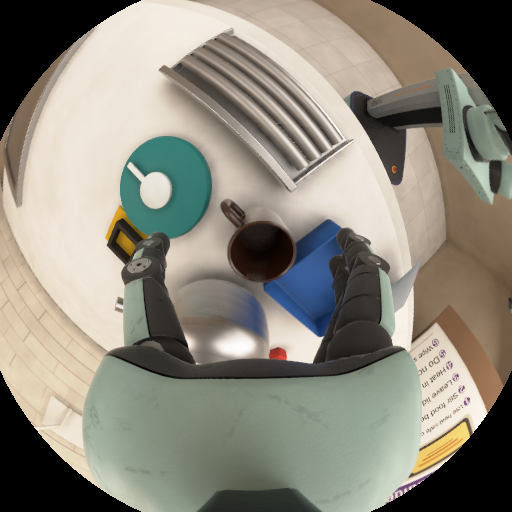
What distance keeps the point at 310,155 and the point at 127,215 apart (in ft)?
1.046

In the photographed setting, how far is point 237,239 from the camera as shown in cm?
27.3

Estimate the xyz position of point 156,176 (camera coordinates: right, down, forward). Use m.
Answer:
(-0.150, -0.120, 0.204)

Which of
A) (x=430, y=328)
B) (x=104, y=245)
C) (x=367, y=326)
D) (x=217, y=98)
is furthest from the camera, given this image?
(x=430, y=328)

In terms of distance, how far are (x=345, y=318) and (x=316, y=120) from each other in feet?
0.803

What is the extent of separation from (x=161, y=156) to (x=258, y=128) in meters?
0.152

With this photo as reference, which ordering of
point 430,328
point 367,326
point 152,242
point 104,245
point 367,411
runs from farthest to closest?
point 430,328, point 104,245, point 152,242, point 367,326, point 367,411

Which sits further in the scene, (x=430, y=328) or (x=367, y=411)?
(x=430, y=328)

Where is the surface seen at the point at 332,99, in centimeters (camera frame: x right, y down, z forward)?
(12.5, -25.6, 17.1)

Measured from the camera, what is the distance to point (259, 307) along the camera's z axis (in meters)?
0.300

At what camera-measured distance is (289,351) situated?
0.477 metres

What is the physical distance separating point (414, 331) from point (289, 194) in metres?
2.051

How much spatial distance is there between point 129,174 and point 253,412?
0.326 meters

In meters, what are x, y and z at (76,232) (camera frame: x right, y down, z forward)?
(-0.475, -0.062, 0.262)

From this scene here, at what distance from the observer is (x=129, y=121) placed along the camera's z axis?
0.561 ft

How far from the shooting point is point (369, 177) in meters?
0.235

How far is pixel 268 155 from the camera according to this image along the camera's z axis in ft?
0.615

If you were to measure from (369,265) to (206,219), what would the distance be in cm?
25.1

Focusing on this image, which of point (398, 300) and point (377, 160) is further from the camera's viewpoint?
point (398, 300)

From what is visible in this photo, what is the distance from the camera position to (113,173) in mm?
215

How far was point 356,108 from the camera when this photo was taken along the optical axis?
1.880 ft

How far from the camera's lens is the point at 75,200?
223 mm

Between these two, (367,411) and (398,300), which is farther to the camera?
(398,300)
